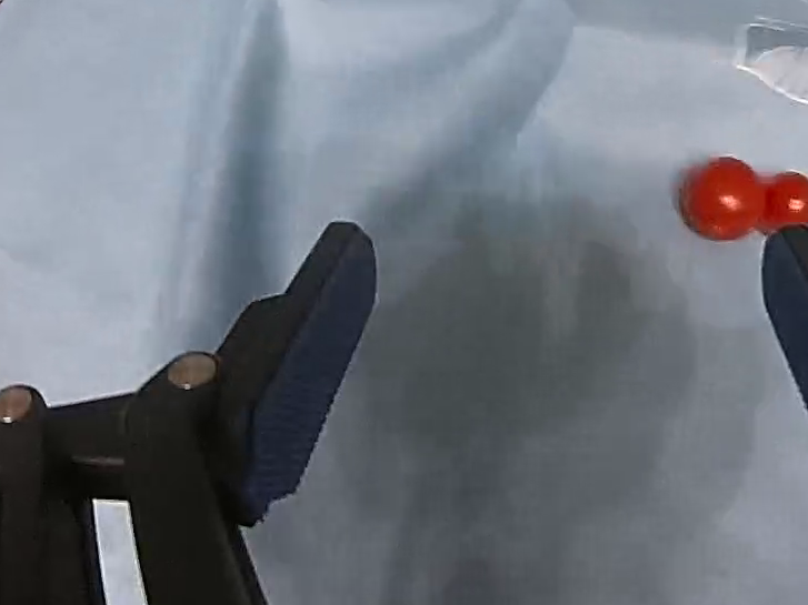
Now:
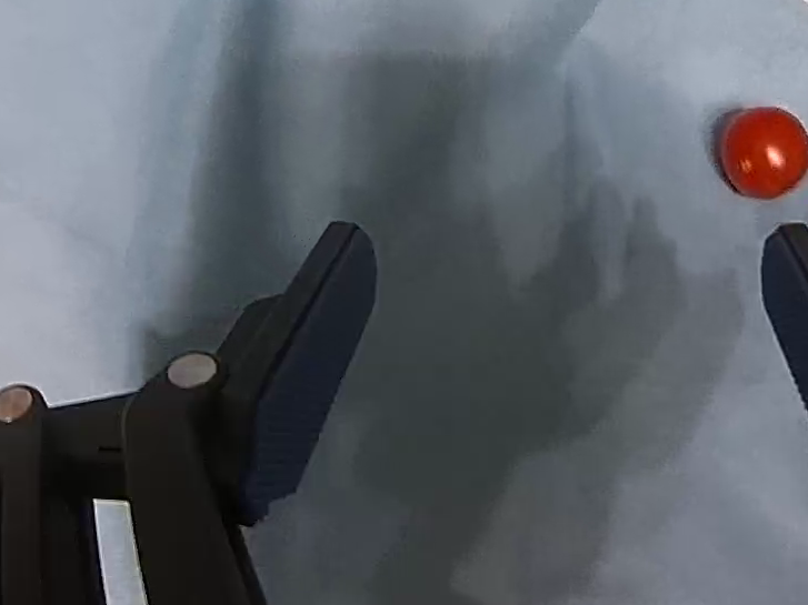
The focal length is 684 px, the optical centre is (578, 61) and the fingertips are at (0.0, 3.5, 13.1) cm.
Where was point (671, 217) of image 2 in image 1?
[629, 267]
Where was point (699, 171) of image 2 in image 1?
[653, 225]
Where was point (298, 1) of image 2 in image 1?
[288, 105]
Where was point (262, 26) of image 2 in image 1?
[260, 126]
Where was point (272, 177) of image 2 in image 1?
[277, 244]
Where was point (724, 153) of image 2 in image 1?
[678, 205]
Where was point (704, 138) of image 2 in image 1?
[656, 199]
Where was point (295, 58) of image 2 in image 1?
[288, 150]
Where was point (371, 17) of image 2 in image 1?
[349, 116]
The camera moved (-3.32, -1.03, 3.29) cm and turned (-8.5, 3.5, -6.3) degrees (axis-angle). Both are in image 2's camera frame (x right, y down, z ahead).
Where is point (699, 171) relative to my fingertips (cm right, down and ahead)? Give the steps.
Same point in image 1: (653, 225)
Lens distortion: small
Without the rotation = (653, 225) rotated by (8.5, -3.5, 6.3) degrees = (597, 125)
Disparity in x = 597 − 699 = -102 px
Pixels from centre = 597 − 578 = 19 px
Depth = (focal length × move right − pixels from centre × move ahead) ÷ disparity = (684 × (-3.32) − 19 × 3.29) ÷ (-102) = (-2270.88 − 62.51) ÷ (-102) = -2333.39 ÷ (-102) = 22.9 cm
Right of the camera = (x − centre x) × depth ÷ focal length = (699 − 578) × 22.9 ÷ 684 = 4.1 cm
Down from the camera = (y − centre y) × depth ÷ focal length = (171 − 61) × 22.9 ÷ 684 = 3.7 cm
From the fingertips = (right, down, depth) − fingertips = (4.1, 3.7, 22.9) − (0.0, 3.5, 13.1) = (4.1, 0.2, 9.8) cm
Is that point where the fingertips would close? no
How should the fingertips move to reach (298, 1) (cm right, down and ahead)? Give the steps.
Same point in image 1: (288, 105)
Lens distortion: too large to triangulate
Estimated depth ≈ 16.6 cm
Right of the camera ≈ -7.3 cm
Down from the camera ≈ -1.6 cm
From the fingertips = (right, down, depth) − fingertips = (-7.3, -1.6, 16.6) − (0.0, 3.5, 13.1) = (-7.3, -5.1, 3.5) cm
Is that point where the fingertips would close? no
